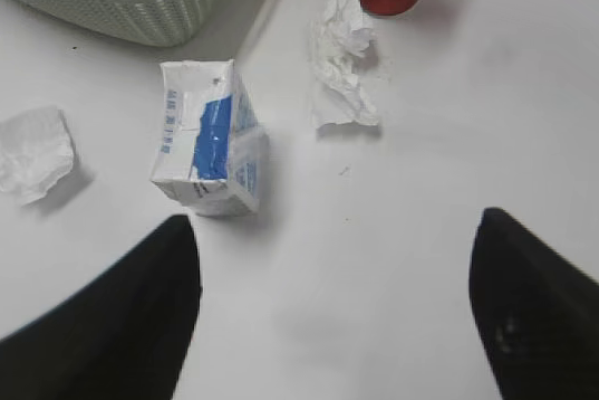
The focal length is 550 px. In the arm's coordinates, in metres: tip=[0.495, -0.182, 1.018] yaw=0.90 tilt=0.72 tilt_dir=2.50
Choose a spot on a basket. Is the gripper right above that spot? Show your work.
Basket: at (154, 12)
Spot straight below the gripper: (340, 289)
Gap right in the picture ≈ -0.107 m
Gap up in the picture ≈ 0.154 m
Picture right, in the arm's axes = (cos(yaw), sin(yaw)) = (cos(0.90), sin(0.90)) = (0.622, 0.783)
Picture up, in the arm's axes = (-sin(yaw), cos(yaw)) = (-0.783, 0.622)
Move = gap right × picture right + gap up × picture up = -0.107 × (0.622, 0.783) + 0.154 × (-0.783, 0.622) = (-0.187, 0.012) m
Goal = tip + move = (0.495, -0.182) + (-0.187, 0.012) = (0.308, -0.170) m
Length of the move = √((-0.187)² + 0.012²) = 0.187 m
Lined up (within 0.02 m)? 0.187 ≥ 0.02, so no
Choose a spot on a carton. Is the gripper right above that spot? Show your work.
Carton: at (203, 152)
Spot straight below the gripper: (340, 289)
Gap right in the picture ≈ -0.067 m
Gap up in the picture ≈ 0.062 m
Picture right, in the arm's axes = (cos(yaw), sin(yaw)) = (cos(0.90), sin(0.90)) = (0.622, 0.783)
Picture up, in the arm's axes = (-sin(yaw), cos(yaw)) = (-0.783, 0.622)
Move = gap right × picture right + gap up × picture up = -0.067 × (0.622, 0.783) + 0.062 × (-0.783, 0.622) = (-0.090, -0.014) m
Goal = tip + move = (0.495, -0.182) + (-0.090, -0.014) = (0.405, -0.196) m
Length of the move = √((-0.090)² + (-0.014)²) = 0.091 m
Lined up (within 0.02 m)? 0.091 ≥ 0.02, so no
